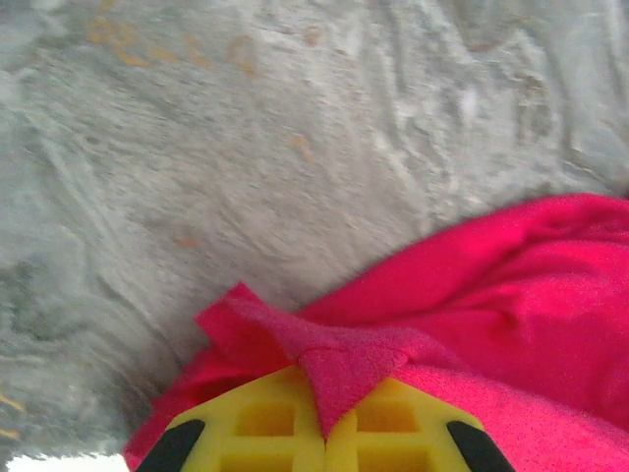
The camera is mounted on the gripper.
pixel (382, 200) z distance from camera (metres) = 0.20
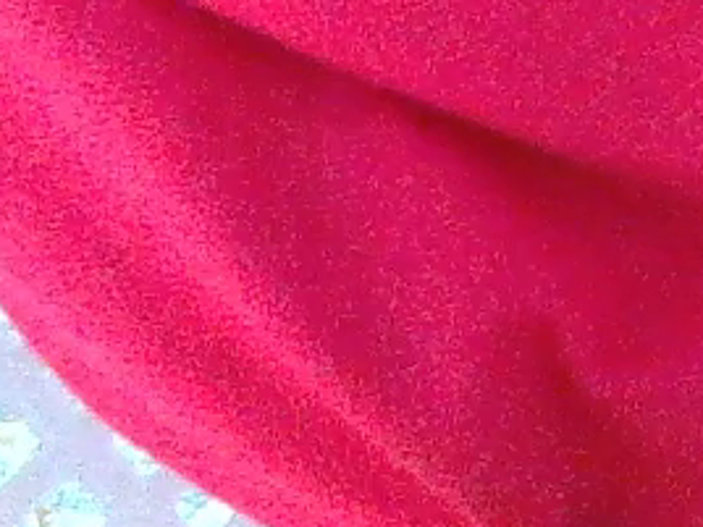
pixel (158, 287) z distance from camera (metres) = 0.12
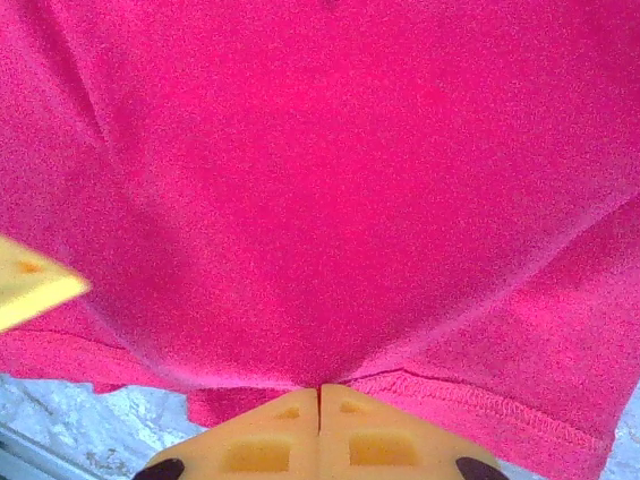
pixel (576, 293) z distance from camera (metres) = 0.16
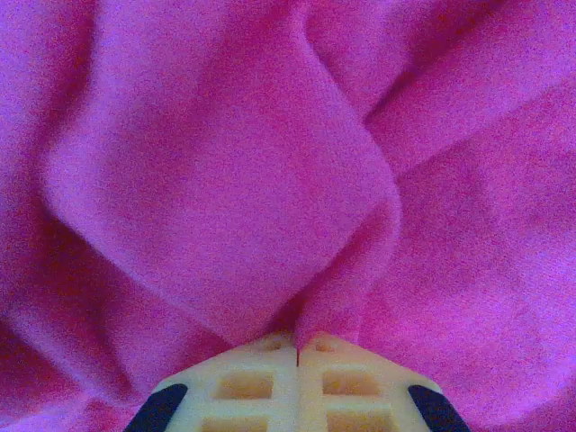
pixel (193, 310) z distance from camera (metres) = 0.09
